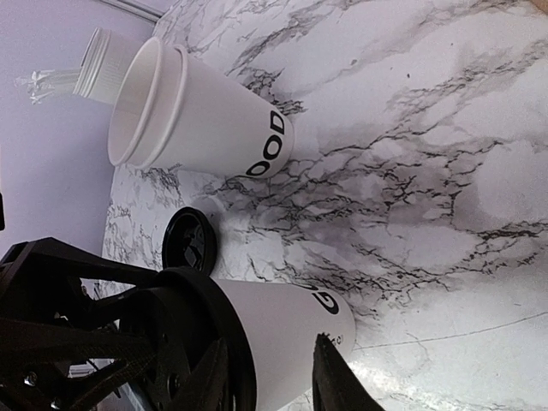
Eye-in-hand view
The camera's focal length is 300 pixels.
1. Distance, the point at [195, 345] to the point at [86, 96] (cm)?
39.2 centimeters
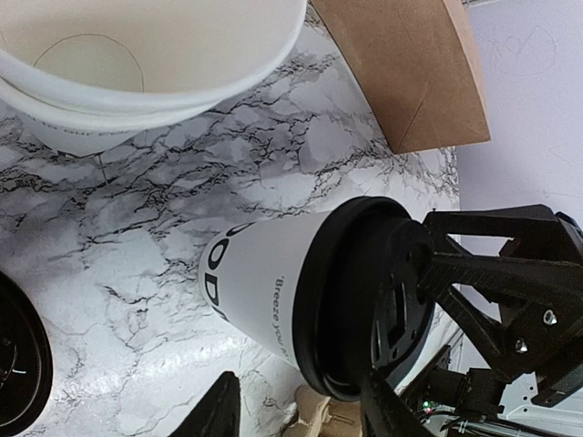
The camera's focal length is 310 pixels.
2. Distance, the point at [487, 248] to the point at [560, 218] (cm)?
45.8 centimeters
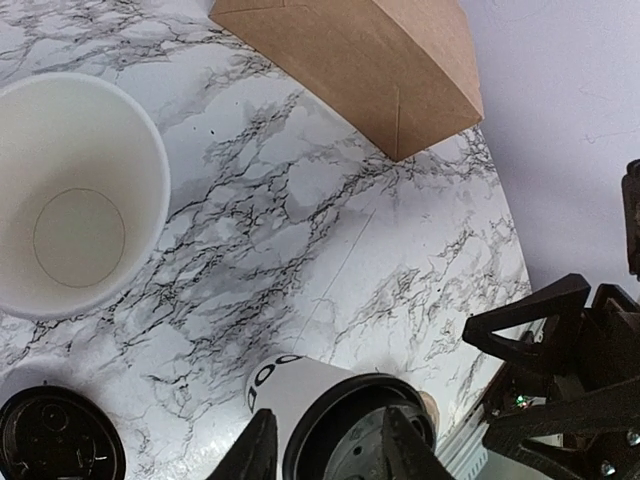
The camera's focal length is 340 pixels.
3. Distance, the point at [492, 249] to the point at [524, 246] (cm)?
18.8 centimeters
